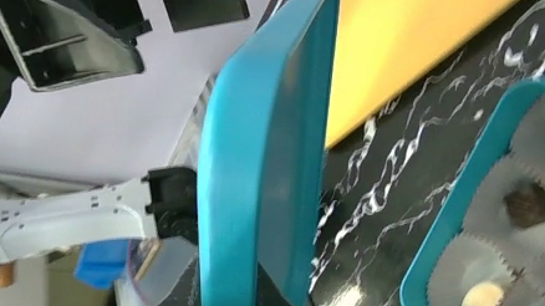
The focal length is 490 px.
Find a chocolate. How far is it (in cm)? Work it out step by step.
Position in the image: (528, 204)
Opposite edges: (520, 184), (536, 225)
Size in pixels = sqrt((536 - 520)**2 + (225 - 184)**2) = 44 px
Real size ~ 3.0 cm
Depth = focal length * real size / size in pixels = 490 * 3.0 / 44 = 33.4 cm
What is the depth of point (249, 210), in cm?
8.5
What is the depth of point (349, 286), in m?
0.50
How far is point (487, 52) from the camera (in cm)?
39.4
